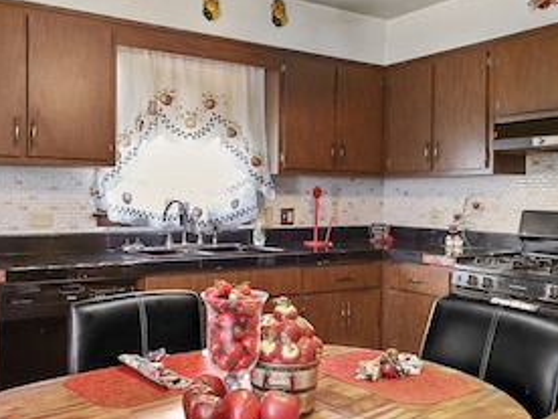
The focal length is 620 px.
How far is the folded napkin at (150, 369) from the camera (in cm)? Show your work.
Edge pixels: (126, 354), (182, 388)
Physical size: about 16.9 cm
Size in the image = sqrt((182 - 126)^2 + (388 - 354)^2) = 66 px
Distance = focal length * physical size / size in the image = 620 * 16.9 / 66 = 158.8 cm
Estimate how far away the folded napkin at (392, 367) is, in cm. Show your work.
Edge pixels: (355, 371), (422, 362)
Physical size: about 18.5 cm
Size in the image = sqrt((422 - 355)^2 + (371 - 362)^2) = 68 px
Distance = focal length * physical size / size in the image = 620 * 18.5 / 68 = 168.7 cm
